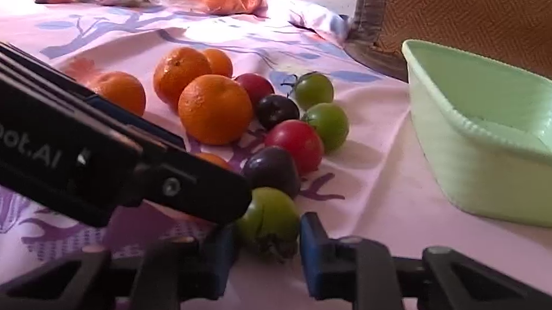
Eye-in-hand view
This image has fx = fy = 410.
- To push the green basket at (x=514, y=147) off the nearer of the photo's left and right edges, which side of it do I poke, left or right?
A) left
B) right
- A
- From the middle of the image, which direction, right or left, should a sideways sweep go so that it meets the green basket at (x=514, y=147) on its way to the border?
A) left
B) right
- B
